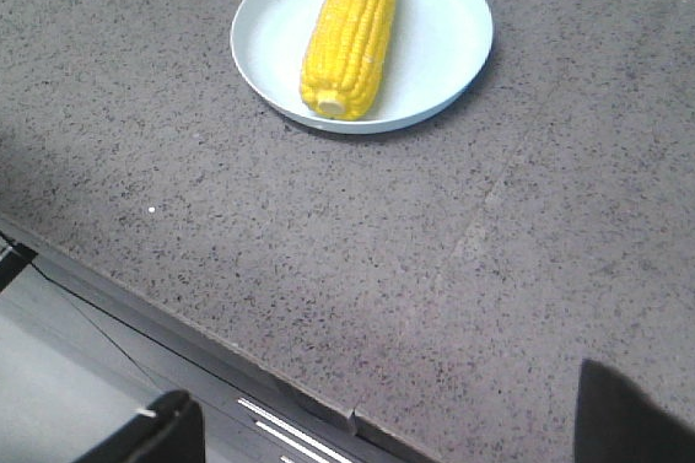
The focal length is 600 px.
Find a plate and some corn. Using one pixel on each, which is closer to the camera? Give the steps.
Plate: pixel (441, 33), depth ≈ 44.7 cm
Corn: pixel (349, 44), depth ≈ 37.9 cm
Comparison: 37.9 < 44.7
Closer: corn
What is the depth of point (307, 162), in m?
0.39
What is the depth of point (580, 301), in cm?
33.9
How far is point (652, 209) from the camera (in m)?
0.37
